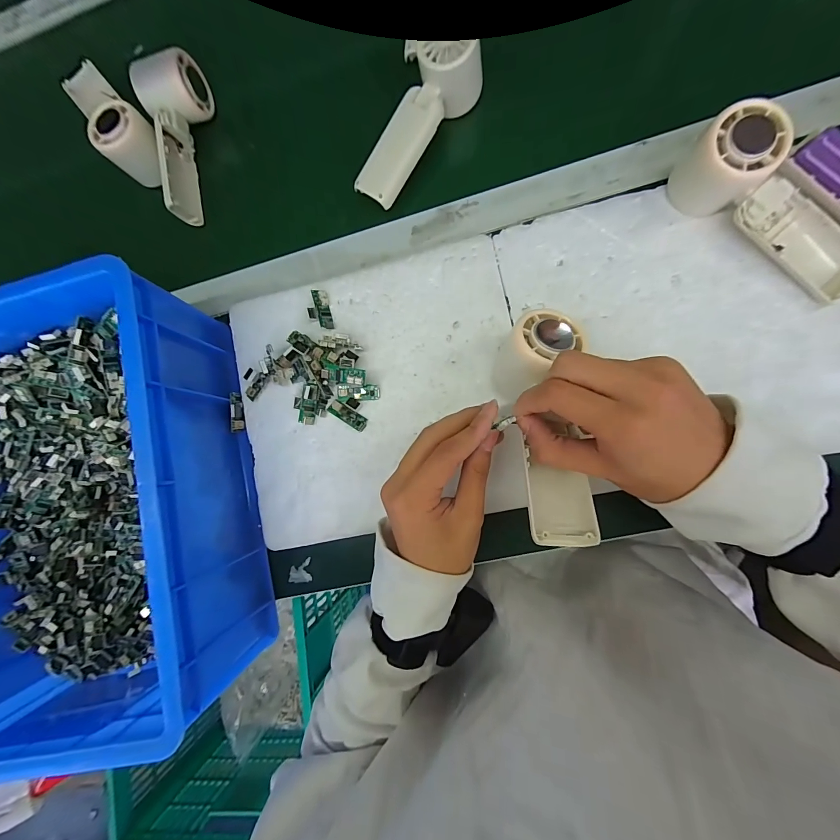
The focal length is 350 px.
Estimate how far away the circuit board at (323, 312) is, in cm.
33.9
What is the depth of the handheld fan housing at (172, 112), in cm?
36.9
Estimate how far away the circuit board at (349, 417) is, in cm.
33.2
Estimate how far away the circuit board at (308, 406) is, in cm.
33.2
